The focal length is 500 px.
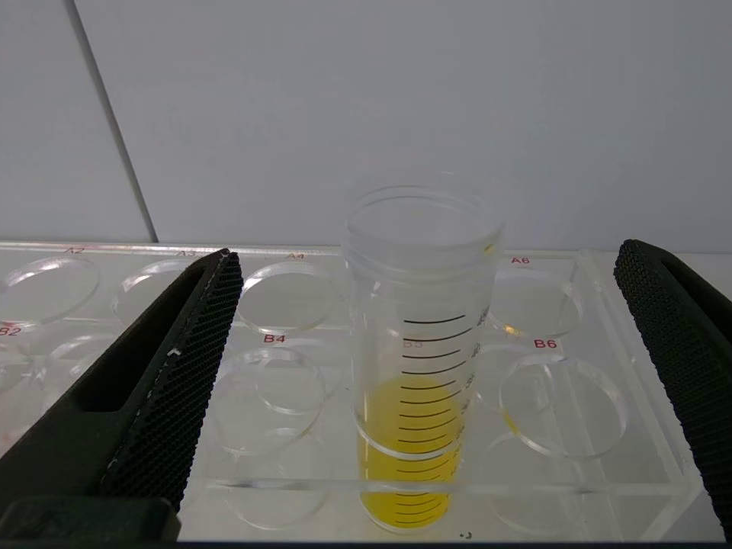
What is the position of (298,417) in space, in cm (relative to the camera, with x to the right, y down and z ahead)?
(-2.5, 5.4, 18.7)

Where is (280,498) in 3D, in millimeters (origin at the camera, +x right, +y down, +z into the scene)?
(-28, 73, 162)

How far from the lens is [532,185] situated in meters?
0.258

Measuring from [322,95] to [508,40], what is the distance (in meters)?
0.086

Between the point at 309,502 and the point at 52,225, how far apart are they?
228 millimetres

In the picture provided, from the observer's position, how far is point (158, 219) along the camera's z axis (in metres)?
0.282

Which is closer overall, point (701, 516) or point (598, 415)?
point (701, 516)

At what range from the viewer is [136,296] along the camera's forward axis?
0.806ft

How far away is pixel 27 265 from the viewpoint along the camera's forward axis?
267 mm

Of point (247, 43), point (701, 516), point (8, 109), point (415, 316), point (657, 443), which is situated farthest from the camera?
point (8, 109)

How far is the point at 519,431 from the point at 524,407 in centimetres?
1.3

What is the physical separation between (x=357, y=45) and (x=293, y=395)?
0.152m

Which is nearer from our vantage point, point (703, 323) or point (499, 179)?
point (703, 323)

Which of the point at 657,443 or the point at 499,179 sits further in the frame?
the point at 499,179

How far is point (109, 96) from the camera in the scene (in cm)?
23.8

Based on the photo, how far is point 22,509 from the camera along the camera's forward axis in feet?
0.204

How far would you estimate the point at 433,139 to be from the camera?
0.802 feet

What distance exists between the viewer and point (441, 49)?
21.8cm

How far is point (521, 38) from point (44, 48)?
21.0 centimetres

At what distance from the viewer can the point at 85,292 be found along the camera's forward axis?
25.4 centimetres

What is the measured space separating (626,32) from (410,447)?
0.202 meters

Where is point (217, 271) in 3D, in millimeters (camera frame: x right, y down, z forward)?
(-34, -1, 116)

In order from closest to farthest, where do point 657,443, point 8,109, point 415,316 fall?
point 415,316 < point 657,443 < point 8,109
